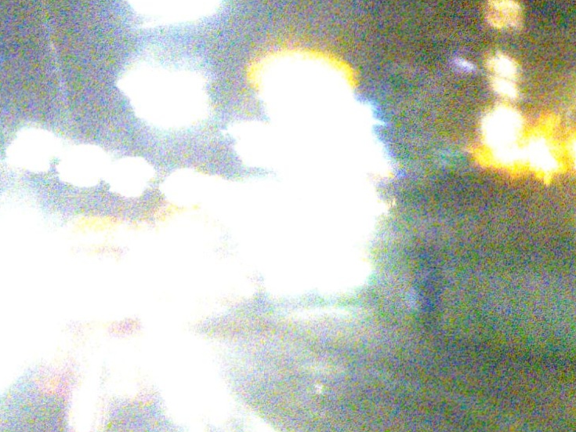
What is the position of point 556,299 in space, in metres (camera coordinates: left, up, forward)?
(-4.03, -1.24, 40.53)

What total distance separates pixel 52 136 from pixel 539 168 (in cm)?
2105

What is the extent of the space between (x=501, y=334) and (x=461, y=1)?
1364 centimetres

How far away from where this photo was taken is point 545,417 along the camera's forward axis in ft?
81.9

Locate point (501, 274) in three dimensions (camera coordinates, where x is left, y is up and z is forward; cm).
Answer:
(-365, -100, 4639)

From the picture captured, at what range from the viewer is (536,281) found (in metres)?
43.2

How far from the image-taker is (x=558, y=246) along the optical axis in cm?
4080

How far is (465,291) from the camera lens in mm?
46847

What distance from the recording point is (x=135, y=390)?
5786cm

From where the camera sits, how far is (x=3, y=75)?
6063 cm

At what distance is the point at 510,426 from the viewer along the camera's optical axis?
2506cm

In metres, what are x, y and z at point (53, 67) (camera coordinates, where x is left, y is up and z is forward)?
(5.32, 3.34, 60.88)

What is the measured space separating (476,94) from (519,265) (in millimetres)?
14256

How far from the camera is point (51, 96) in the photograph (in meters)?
60.7

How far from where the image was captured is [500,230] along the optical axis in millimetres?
46952

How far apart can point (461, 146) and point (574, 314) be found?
797 inches

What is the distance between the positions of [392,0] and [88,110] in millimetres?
7784
